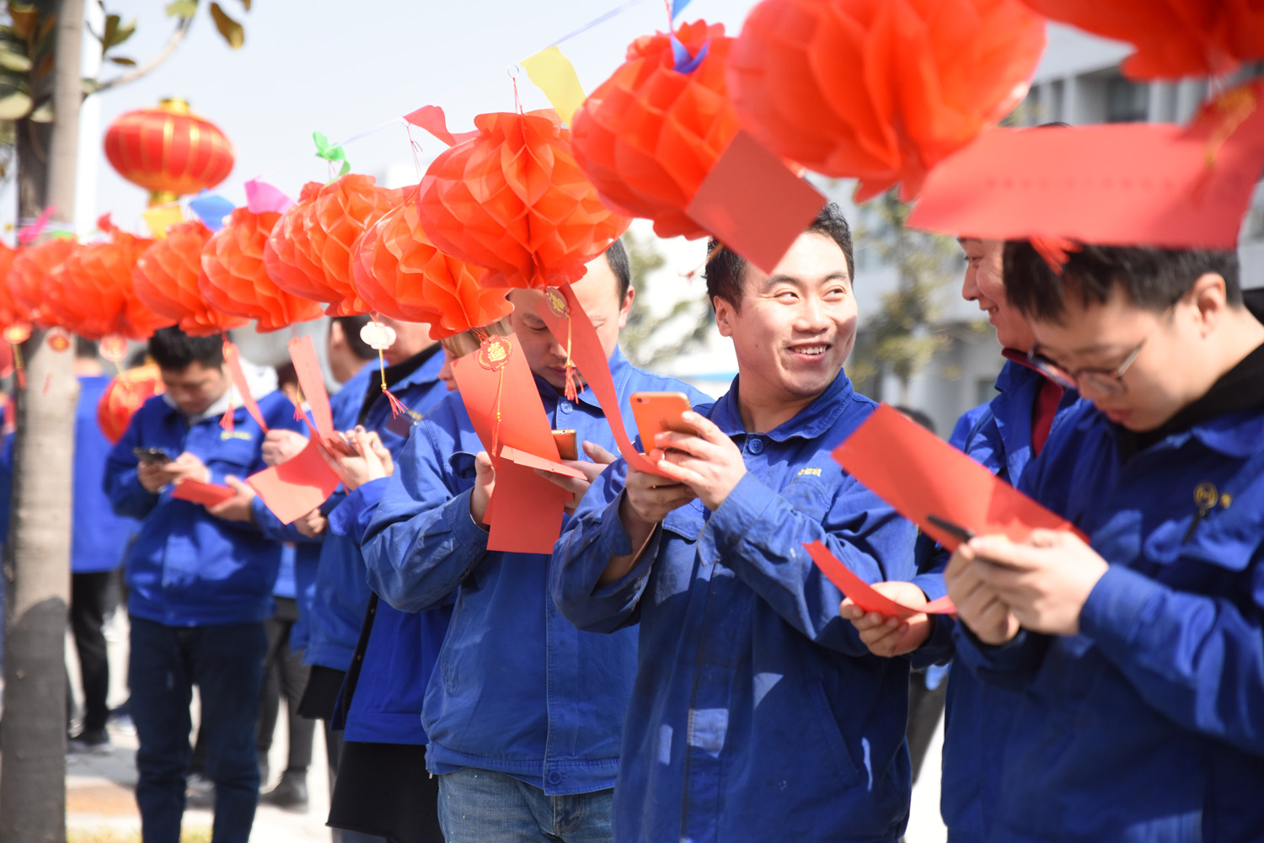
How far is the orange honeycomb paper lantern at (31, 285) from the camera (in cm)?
419.9
